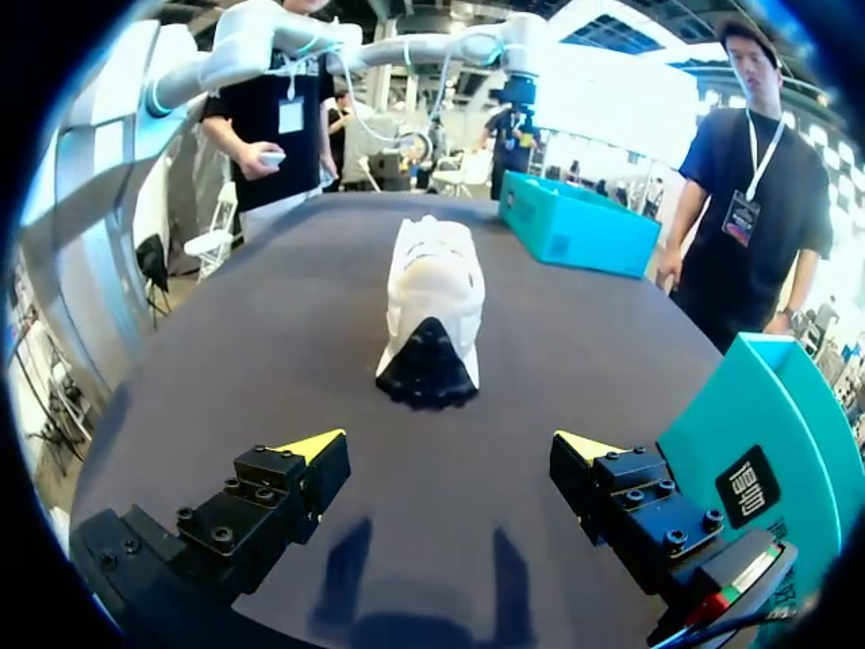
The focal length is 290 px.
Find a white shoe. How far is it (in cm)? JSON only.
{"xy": [437, 291], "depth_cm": 19.5}
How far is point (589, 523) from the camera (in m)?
0.07
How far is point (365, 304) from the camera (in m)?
0.35
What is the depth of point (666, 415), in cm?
24.8
